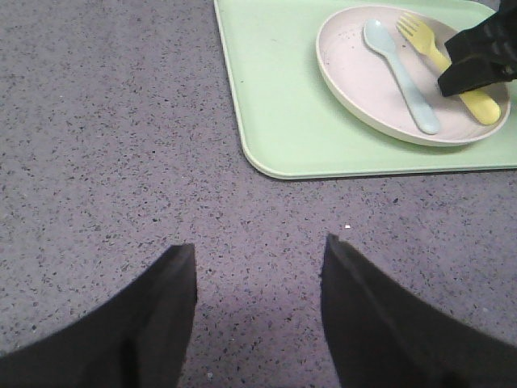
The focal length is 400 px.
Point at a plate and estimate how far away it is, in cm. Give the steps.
Pixel: (358, 76)
Opposite edges: (326, 20), (481, 139)
Apparent size = √((481 − 326)² + (139 − 20)²) = 195 px
True size ≈ 19.3 cm
Distance from the camera = focal length × true size / apparent size = 400 × 19.3 / 195 = 39.6 cm
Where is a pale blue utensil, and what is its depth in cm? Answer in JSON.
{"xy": [380, 40], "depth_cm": 43.8}
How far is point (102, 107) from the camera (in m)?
0.331
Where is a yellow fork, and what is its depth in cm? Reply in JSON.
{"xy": [481, 105], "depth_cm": 38.0}
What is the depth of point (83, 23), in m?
0.387
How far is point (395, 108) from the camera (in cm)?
39.0
